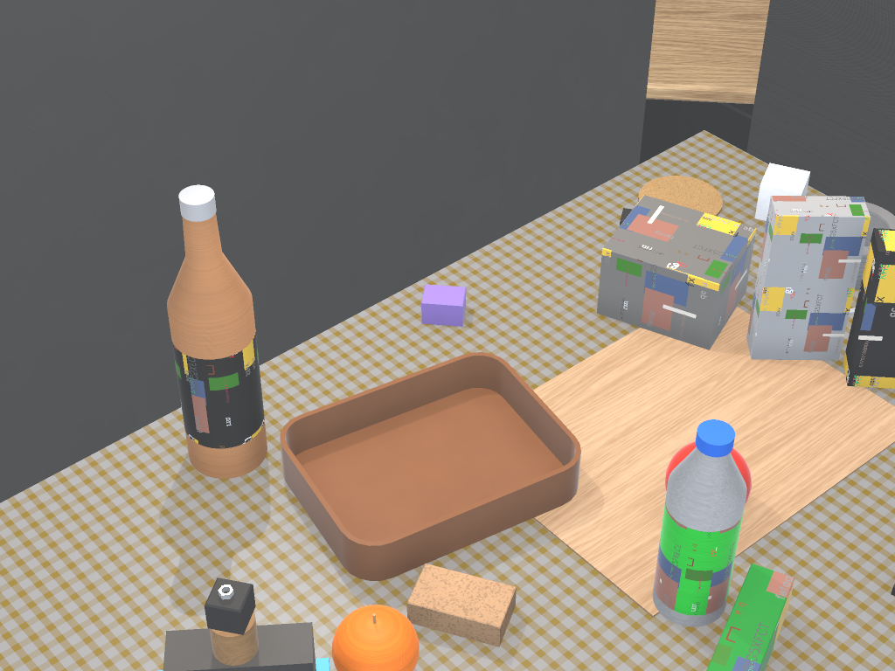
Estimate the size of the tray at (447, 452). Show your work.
Actual size ≈ 25.3 cm
Edge pixels: (306, 513), (550, 409)
Size in the image = √((550 - 306)² + (513 - 409)²) = 265 px
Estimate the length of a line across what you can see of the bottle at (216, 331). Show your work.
Actual size ≈ 7.3 cm
Edge pixels: (172, 336), (254, 327)
Size in the image = √((254 - 172)² + (336 - 327)²) = 82 px
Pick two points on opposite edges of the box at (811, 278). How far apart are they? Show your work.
Actual size ≈ 9.8 cm
Edge pixels: (758, 269), (855, 286)
Size in the image = √((855 - 758)² + (286 - 269)²) = 98 px
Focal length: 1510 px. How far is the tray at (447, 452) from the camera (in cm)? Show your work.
Depth = focal length × actual size / size in the image = 1510 × 25.3 / 265 = 144.2 cm
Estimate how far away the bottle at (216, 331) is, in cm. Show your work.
Depth = focal length × actual size / size in the image = 1510 × 7.3 / 82 = 134.4 cm
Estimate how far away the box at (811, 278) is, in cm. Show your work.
Depth = focal length × actual size / size in the image = 1510 × 9.8 / 98 = 151.0 cm
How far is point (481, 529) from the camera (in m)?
1.371
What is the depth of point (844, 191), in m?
1.941
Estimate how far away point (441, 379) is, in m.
1.507
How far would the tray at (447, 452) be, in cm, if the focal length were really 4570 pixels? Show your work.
Depth = focal length × actual size / size in the image = 4570 × 25.3 / 265 = 436.3 cm
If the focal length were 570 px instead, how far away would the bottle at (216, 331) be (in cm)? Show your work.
Depth = focal length × actual size / size in the image = 570 × 7.3 / 82 = 50.7 cm
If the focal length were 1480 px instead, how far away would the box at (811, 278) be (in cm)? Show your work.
Depth = focal length × actual size / size in the image = 1480 × 9.8 / 98 = 148.0 cm
